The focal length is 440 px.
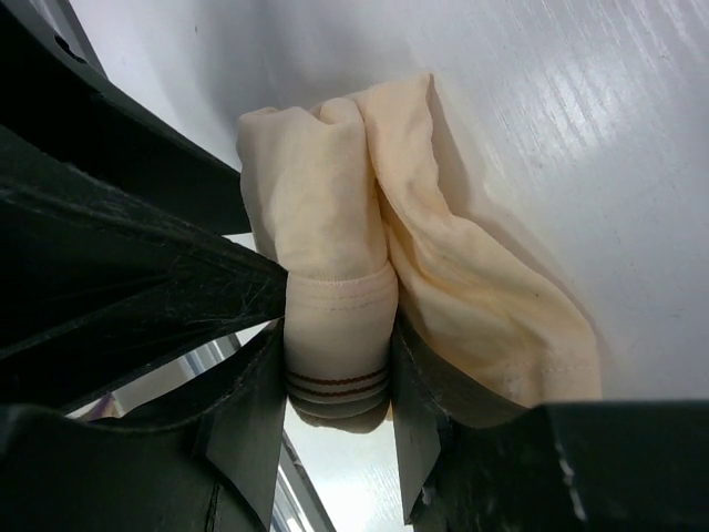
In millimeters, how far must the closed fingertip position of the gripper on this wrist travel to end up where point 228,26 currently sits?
116

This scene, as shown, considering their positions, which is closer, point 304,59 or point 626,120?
point 626,120

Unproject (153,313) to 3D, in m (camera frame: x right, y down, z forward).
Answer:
(-0.055, 0.012, 0.118)

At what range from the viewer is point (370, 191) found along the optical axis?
11.9 centimetres

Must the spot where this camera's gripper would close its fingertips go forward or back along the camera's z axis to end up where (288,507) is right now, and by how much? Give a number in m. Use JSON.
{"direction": "forward", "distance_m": 0.161}

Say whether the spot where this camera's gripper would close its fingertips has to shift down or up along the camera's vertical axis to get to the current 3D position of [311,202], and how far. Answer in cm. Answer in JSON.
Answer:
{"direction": "up", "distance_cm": 3.7}

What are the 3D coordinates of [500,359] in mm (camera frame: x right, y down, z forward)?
(39, 24, 118)

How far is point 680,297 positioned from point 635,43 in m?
0.051

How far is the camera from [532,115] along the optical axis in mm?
97

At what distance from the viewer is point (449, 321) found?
0.119 meters

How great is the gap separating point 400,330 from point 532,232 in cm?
4.5

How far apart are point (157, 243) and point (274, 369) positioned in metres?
0.042

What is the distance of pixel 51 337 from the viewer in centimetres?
10.6

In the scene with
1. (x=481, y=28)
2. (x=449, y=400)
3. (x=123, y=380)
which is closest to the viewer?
(x=449, y=400)

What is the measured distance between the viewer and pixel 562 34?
87 mm

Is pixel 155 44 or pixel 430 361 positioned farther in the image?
pixel 155 44

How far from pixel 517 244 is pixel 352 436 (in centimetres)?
13.6

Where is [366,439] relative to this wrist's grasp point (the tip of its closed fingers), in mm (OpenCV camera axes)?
(10, 59, 51)

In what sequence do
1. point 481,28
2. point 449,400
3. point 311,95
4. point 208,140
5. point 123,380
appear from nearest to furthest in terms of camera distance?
point 449,400 < point 481,28 < point 123,380 < point 311,95 < point 208,140

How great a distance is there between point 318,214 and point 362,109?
0.031 m

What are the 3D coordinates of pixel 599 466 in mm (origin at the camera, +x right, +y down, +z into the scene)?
(17, 14, 31)

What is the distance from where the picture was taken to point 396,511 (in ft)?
0.682

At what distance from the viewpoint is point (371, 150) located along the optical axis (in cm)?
11.6

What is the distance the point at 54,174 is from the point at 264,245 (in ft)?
0.192

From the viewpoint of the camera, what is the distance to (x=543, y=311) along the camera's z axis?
106 millimetres

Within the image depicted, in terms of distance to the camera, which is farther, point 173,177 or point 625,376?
point 173,177

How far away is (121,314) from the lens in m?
0.113
